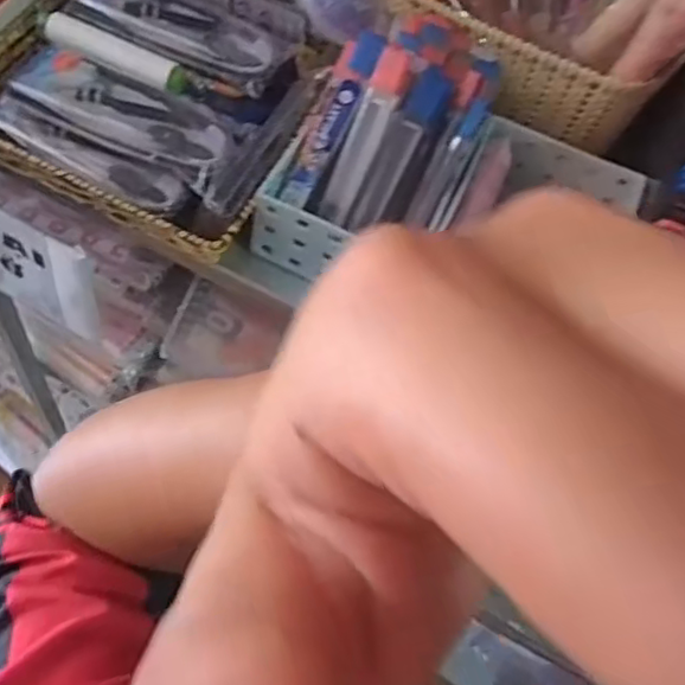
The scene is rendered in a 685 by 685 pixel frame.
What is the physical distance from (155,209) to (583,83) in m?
0.27

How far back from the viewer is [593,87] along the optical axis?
438 millimetres

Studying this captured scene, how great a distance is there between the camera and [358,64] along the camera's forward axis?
40.7cm

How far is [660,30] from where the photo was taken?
1.303 ft

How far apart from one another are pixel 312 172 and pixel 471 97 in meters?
0.10

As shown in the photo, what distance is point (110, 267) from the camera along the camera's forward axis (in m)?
0.55

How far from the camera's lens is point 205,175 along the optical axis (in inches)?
15.68

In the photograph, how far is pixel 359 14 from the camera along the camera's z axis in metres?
0.47

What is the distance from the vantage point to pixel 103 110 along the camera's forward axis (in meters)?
0.41

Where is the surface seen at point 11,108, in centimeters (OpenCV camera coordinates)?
(-20.6, -14.6, 40.6)

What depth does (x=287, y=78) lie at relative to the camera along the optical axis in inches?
18.54

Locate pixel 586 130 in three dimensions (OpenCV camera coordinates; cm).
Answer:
(15.4, -14.1, 47.1)

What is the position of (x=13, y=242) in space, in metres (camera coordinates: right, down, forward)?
(-0.240, -0.075, 0.486)

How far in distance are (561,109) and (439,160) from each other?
98 mm

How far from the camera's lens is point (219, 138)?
413 mm
